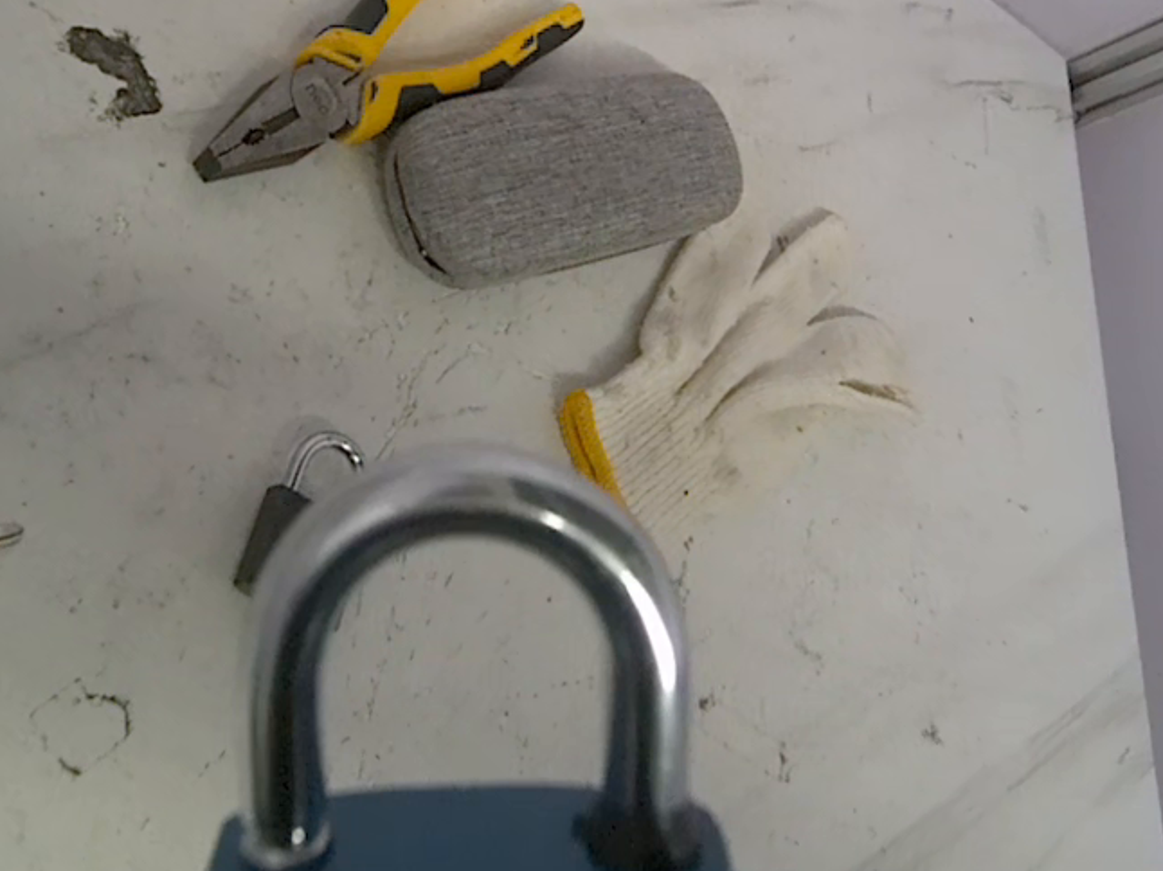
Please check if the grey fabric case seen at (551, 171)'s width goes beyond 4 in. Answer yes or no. no
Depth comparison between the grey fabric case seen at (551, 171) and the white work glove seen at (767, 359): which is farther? the white work glove
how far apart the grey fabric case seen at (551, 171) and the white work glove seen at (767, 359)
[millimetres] about 140 mm
